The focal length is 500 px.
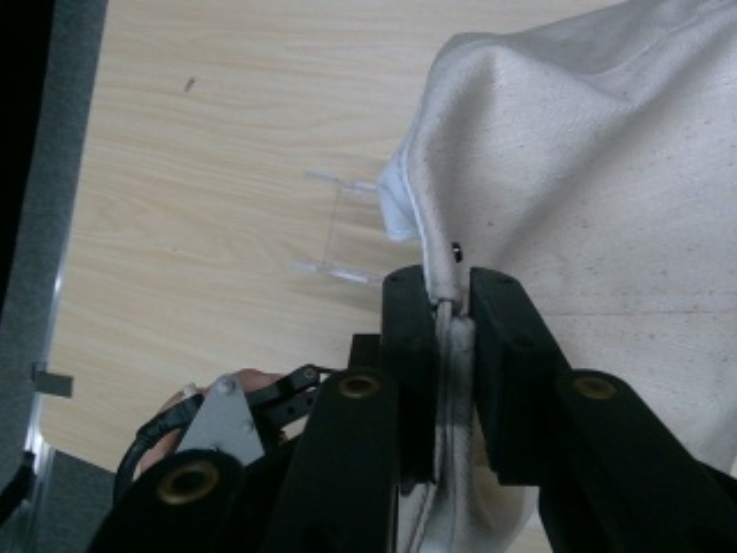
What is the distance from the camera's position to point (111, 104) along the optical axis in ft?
1.636

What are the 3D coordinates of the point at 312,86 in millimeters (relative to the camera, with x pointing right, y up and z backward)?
(-47, 160, -426)

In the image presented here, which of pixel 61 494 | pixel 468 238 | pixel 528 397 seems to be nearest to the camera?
pixel 528 397

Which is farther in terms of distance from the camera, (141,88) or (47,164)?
(47,164)

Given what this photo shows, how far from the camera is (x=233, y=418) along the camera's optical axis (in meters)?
0.243

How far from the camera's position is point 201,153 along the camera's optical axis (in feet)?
1.522

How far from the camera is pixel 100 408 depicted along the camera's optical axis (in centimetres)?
50.8

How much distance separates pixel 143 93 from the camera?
0.486 metres

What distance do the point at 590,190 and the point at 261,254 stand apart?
334mm

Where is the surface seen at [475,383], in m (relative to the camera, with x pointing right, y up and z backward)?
(0.020, -0.020, -0.092)

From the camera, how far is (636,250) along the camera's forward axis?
0.156 meters

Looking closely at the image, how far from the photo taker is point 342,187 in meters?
0.418

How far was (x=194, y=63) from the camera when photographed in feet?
1.527

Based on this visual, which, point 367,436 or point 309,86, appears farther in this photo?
point 309,86

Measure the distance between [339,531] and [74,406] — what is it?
56.3 centimetres

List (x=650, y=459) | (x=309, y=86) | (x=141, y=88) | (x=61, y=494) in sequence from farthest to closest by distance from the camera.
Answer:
(x=61, y=494), (x=141, y=88), (x=309, y=86), (x=650, y=459)

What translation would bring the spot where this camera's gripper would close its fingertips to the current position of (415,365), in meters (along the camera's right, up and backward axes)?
(-0.009, -0.006, 0.032)

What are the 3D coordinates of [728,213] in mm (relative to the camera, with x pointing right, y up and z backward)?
(116, 20, -153)

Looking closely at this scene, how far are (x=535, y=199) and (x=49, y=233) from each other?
136.3cm

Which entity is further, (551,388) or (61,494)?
(61,494)

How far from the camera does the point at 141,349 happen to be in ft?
1.609

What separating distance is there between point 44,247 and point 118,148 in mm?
924

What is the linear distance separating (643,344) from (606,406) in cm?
10.7

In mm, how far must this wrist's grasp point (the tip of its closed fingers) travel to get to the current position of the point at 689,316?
98

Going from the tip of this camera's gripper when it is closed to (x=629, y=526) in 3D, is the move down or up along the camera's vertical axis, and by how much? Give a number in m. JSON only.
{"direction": "down", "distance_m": 0.017}

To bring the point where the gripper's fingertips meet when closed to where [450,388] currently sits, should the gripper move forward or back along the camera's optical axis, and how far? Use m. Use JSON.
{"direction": "back", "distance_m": 0.019}

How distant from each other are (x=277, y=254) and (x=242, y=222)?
45 mm
